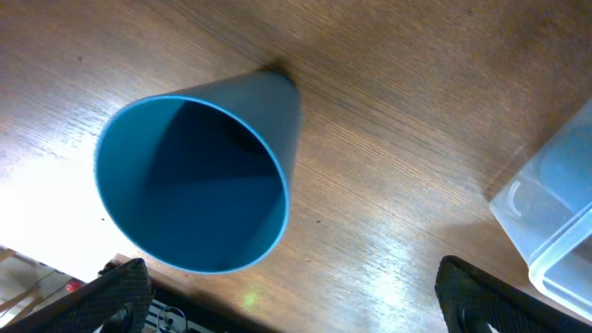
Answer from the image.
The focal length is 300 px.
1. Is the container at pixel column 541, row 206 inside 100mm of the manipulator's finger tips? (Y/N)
N.
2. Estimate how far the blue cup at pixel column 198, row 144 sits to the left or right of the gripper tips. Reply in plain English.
The left/right gap between the gripper fingers and the blue cup at pixel column 198, row 144 measures 75mm to the left.
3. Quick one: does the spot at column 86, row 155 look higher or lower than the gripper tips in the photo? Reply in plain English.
In the photo, the spot at column 86, row 155 appears higher than the gripper tips.
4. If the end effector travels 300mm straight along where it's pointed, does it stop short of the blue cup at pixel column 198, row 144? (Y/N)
N.
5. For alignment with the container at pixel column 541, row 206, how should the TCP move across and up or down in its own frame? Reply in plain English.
The alignment correction needed for the container at pixel column 541, row 206 in gripper coordinates is 194mm to the right and 59mm down.
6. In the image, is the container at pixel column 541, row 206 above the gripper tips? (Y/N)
Y.
